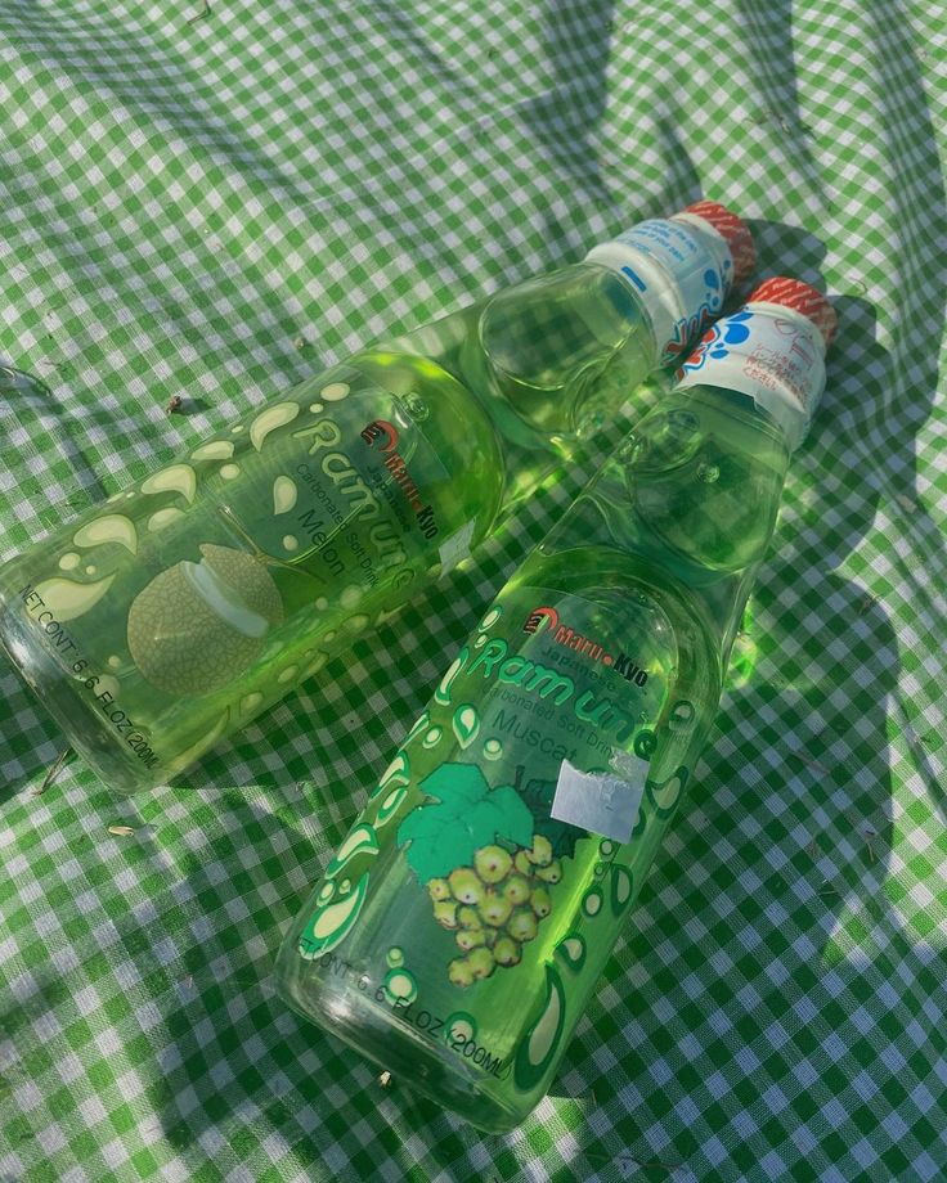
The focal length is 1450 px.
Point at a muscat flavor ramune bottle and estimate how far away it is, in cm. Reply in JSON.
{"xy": [560, 742], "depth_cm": 30.9}
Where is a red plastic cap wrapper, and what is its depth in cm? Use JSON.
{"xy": [730, 234], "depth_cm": 40.0}
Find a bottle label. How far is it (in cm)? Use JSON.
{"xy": [507, 828], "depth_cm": 30.3}
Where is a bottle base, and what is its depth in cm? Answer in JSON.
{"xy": [402, 1051], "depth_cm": 29.7}
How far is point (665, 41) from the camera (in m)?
0.473
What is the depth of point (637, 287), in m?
0.368
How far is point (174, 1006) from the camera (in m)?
0.332
